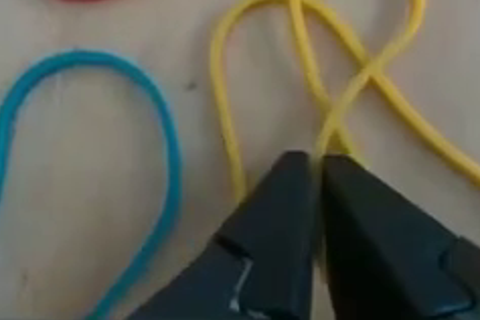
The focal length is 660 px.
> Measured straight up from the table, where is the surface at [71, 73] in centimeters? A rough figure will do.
0 centimeters
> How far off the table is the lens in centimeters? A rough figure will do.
11 centimeters
